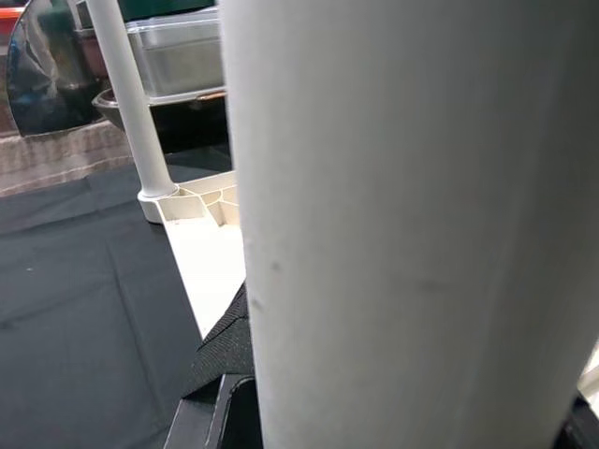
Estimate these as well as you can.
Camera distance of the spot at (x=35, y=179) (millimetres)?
Approx. 964 millimetres.
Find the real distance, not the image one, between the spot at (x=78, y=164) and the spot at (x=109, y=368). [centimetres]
Approx. 86.8 centimetres.
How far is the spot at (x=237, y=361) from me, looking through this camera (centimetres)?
Approx. 6.8 centimetres.
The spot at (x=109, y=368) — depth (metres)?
Approx. 0.300 metres.
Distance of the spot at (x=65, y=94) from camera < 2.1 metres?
Yes.
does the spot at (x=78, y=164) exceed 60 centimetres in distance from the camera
Yes.
